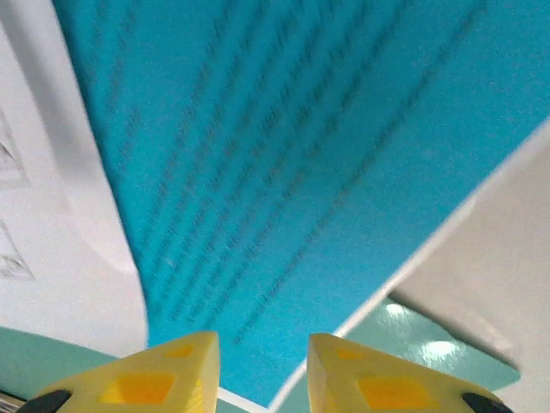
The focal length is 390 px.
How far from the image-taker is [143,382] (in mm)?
70

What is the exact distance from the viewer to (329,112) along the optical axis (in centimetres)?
9.2

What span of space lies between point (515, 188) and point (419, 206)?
0.074ft

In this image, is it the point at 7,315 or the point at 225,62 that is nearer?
the point at 225,62

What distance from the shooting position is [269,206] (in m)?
0.111

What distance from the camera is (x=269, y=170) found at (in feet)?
0.341

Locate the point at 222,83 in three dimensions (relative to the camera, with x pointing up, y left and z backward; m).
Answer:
(0.029, 0.012, -0.091)

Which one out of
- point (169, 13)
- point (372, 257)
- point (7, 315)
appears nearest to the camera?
point (169, 13)

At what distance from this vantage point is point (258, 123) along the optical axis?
0.096 m

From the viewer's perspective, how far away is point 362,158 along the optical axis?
0.098 m

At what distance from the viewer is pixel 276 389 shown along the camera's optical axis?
6.68 inches

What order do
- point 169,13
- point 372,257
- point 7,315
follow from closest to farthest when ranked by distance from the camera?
point 169,13
point 372,257
point 7,315

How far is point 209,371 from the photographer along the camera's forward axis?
81 mm

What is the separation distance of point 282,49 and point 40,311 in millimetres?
147

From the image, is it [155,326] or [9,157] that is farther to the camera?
[155,326]

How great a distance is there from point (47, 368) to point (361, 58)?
200 mm

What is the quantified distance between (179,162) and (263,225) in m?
0.031

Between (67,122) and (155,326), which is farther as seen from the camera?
(155,326)

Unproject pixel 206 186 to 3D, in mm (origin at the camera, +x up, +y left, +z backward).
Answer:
(6, 19, -109)

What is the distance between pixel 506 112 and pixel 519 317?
72 millimetres

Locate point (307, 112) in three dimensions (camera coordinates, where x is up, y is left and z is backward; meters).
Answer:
(0.022, -0.008, -0.093)

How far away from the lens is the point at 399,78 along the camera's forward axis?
0.086m

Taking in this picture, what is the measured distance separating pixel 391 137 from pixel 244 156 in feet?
0.122
